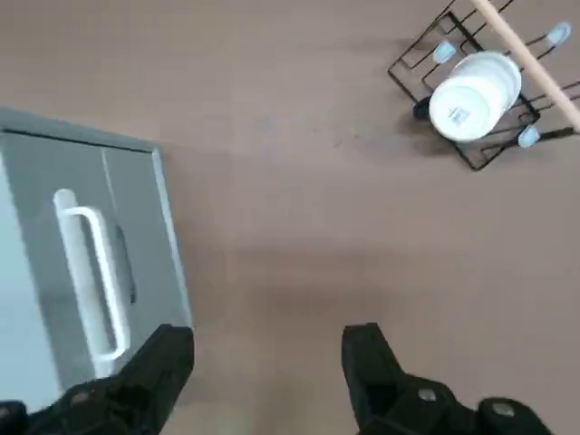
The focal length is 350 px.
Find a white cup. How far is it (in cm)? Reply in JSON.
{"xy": [482, 88], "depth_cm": 42.3}
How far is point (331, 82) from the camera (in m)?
0.58
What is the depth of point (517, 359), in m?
0.63
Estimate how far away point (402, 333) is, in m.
0.63
